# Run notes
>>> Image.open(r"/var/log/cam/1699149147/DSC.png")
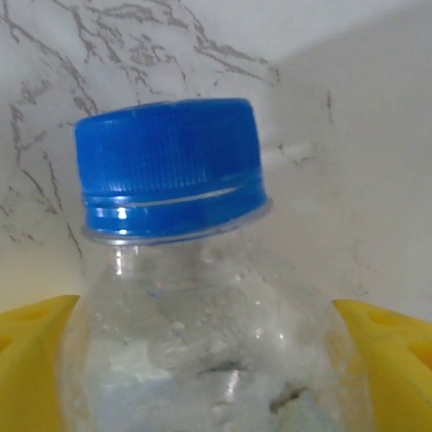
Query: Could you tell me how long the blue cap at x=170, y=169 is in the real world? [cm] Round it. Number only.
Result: 4
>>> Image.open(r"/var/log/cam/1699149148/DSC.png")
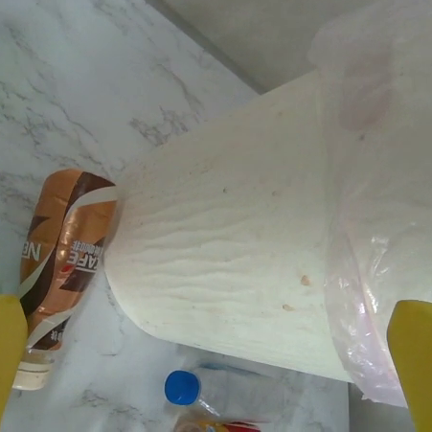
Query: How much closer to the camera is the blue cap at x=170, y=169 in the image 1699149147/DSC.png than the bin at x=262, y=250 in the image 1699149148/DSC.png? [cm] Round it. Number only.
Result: 15
